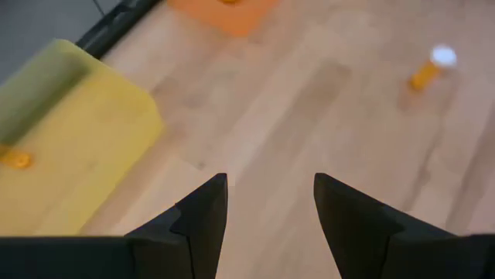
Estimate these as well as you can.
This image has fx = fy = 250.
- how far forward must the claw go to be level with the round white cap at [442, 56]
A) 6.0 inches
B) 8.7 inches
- B
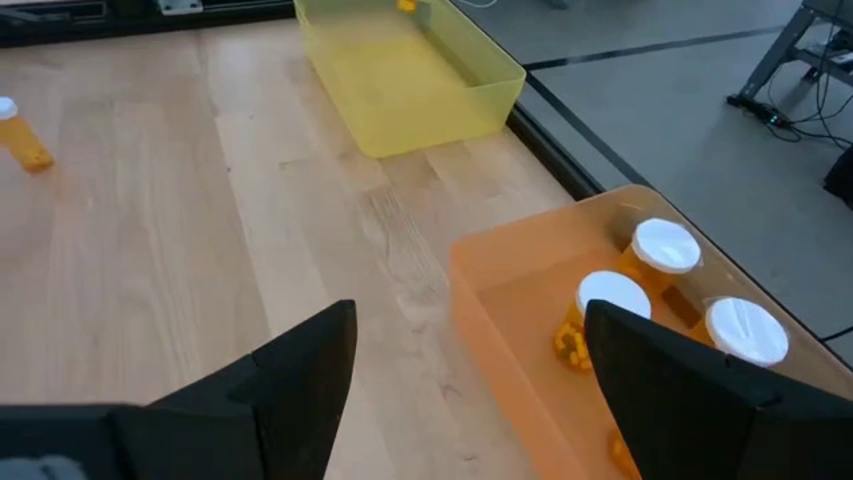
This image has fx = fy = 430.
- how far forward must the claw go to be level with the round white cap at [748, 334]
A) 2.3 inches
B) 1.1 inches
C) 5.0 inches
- C
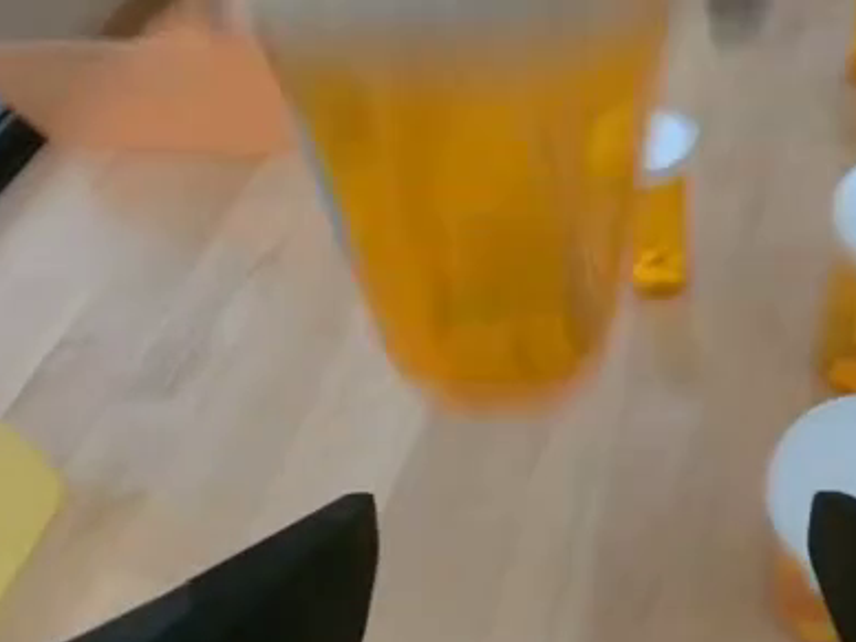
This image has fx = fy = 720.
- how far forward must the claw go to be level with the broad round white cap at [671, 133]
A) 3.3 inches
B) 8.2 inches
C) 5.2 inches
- C
